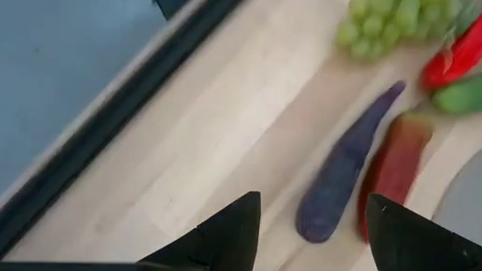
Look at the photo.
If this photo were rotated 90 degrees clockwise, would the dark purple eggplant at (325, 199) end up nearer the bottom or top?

bottom

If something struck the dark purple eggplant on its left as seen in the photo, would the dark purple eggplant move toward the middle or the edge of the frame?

the edge

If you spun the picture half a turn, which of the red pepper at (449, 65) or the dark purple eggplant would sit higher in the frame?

the dark purple eggplant

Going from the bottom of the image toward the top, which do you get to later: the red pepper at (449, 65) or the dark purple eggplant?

the red pepper

